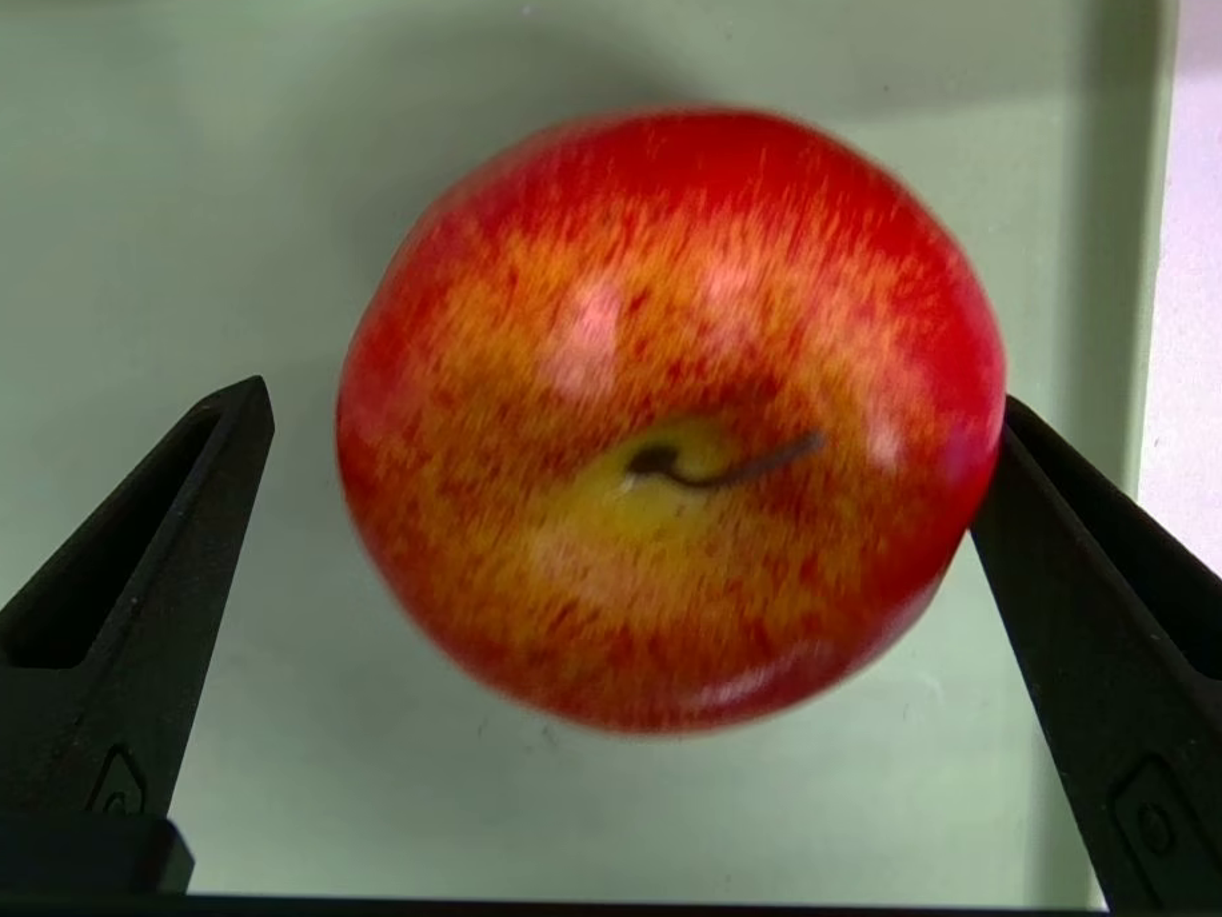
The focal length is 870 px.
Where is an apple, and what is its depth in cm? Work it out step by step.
Position in the image: (670, 405)
Endpoints: (521, 699), (817, 129)
Apparent span = √((817 − 521)² + (699 − 129)²) = 642 px
Physical span ≈ 6.8 cm
Distance = focal length × physical span / apparent span = 870 × 6.8 / 642 = 9.2 cm
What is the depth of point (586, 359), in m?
0.083
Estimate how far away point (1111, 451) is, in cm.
16.1
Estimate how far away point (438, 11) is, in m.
0.137
